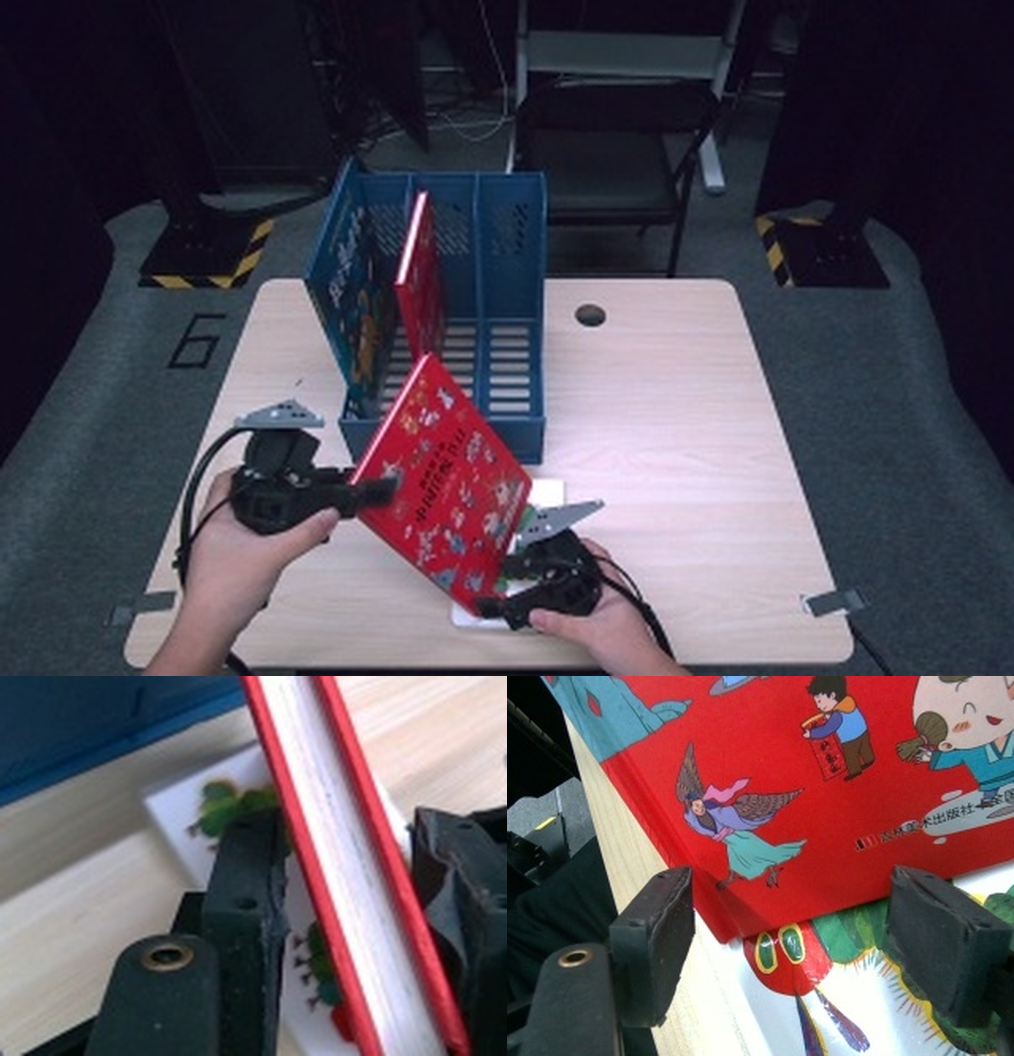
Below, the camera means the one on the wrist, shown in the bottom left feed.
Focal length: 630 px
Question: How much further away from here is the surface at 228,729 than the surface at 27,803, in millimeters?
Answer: 53

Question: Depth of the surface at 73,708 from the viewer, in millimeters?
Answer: 279

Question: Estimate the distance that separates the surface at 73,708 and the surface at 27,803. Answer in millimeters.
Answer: 56

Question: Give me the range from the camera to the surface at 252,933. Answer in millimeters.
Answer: 79

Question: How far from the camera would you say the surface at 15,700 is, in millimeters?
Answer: 248

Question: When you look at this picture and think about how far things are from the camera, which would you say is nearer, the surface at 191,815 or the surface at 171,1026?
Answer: surface at 171,1026

